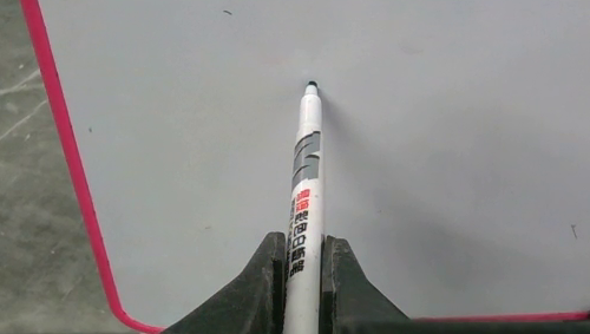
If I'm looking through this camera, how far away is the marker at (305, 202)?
142 mm
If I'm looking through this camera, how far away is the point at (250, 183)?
228 mm
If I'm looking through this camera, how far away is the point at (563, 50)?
196 mm
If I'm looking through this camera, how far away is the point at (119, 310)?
269 mm
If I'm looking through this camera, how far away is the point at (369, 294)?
99 mm
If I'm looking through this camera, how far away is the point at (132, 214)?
235 mm
